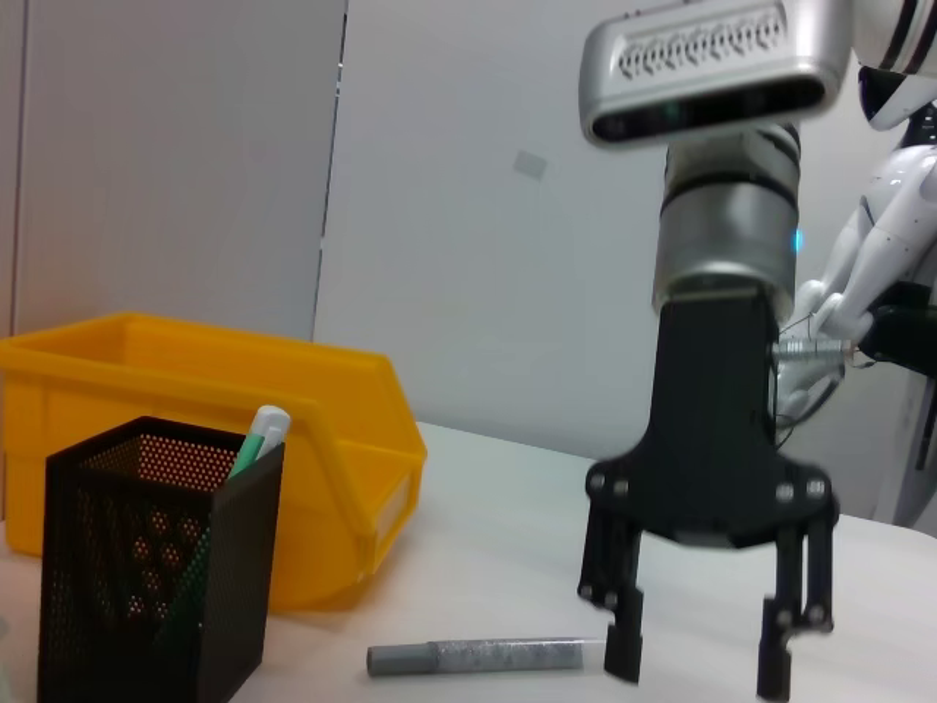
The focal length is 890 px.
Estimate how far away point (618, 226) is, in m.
0.84
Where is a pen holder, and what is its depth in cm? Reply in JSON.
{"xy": [157, 548], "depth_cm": 35.5}
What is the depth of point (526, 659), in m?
0.46
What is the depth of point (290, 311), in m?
0.87
